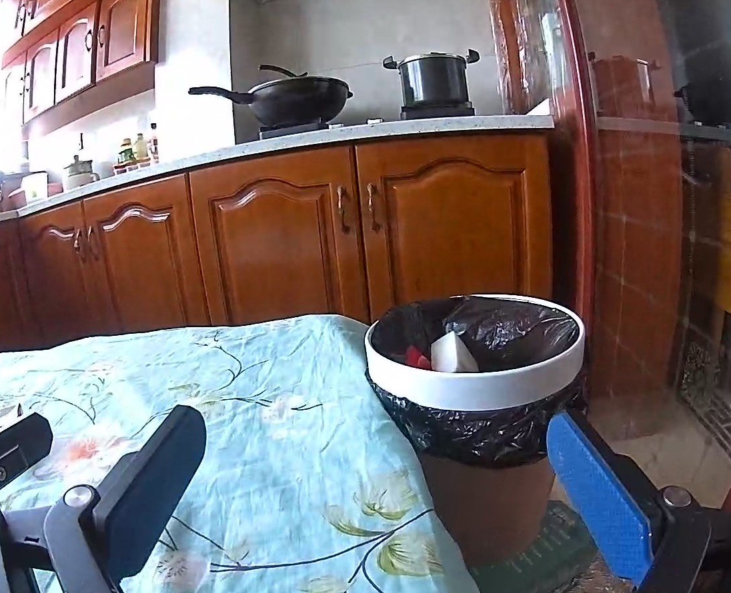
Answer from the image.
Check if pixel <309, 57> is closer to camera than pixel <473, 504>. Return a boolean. False
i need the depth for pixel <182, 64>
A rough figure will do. Roughly 121 centimeters
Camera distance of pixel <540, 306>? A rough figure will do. Roughly 41 centimeters
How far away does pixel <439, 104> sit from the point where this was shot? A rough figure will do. Roughly 105 centimeters
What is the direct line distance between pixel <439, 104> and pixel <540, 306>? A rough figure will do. Roughly 85 centimeters
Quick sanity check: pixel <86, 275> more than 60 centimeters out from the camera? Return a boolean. True
